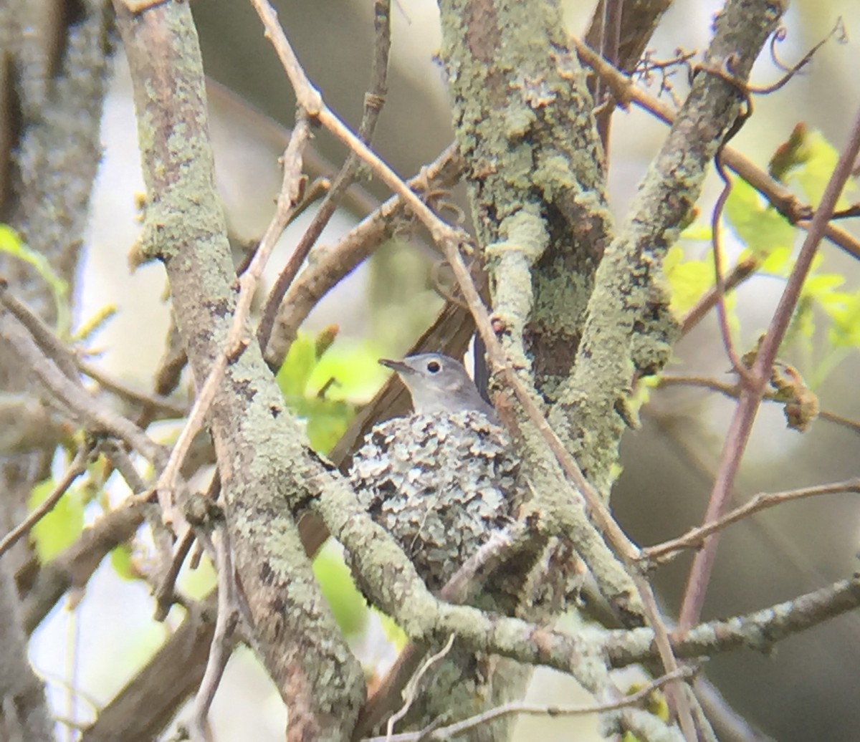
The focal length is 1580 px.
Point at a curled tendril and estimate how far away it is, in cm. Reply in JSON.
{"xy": [807, 56], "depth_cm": 45.9}
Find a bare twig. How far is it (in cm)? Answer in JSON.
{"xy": [238, 314], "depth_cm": 42.9}
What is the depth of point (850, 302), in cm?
55.9
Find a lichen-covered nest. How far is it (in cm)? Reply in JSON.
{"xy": [438, 485], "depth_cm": 54.2}
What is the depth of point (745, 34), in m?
0.451
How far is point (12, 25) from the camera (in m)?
0.699
